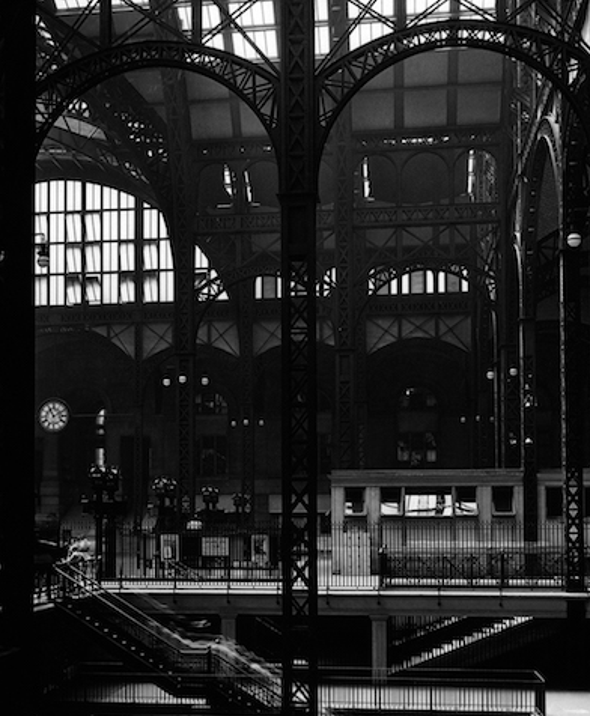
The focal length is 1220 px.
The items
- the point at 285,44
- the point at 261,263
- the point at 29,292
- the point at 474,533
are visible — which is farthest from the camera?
the point at 261,263

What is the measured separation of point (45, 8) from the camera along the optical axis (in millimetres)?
34866

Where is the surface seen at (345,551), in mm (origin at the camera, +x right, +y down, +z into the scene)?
(1492, 5795, 36516)

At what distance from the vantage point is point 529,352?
139ft

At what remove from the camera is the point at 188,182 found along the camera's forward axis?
4762 cm

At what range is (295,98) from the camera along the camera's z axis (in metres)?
26.0

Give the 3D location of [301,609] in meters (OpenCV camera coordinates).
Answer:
(0.14, 5.35, 25.75)

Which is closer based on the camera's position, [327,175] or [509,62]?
[509,62]

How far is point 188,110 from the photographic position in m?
47.8

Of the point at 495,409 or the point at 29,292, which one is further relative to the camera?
the point at 495,409

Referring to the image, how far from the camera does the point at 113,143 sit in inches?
2032

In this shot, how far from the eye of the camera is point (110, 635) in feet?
94.2

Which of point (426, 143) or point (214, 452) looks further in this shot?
point (214, 452)

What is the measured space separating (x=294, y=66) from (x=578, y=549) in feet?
47.4

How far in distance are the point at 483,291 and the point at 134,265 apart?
56.6ft

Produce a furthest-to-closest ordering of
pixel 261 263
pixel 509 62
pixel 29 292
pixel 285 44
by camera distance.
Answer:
pixel 261 263 → pixel 509 62 → pixel 285 44 → pixel 29 292

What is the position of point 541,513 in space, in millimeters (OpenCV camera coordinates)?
(7600, 4860, 38445)

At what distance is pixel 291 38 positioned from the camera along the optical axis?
26.1m

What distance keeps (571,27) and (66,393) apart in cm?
3837

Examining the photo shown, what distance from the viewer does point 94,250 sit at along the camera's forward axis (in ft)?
201

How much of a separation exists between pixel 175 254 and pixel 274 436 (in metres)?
16.8

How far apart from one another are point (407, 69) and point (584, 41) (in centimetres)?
1827

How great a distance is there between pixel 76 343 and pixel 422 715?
38.6 m
